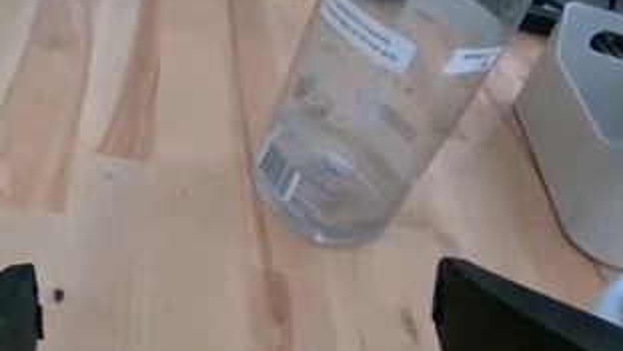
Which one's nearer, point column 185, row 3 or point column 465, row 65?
Point column 465, row 65.
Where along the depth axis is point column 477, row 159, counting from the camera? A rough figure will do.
47 centimetres.
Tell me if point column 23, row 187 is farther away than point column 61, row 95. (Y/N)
N.
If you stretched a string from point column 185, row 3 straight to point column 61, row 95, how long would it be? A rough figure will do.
16 centimetres.
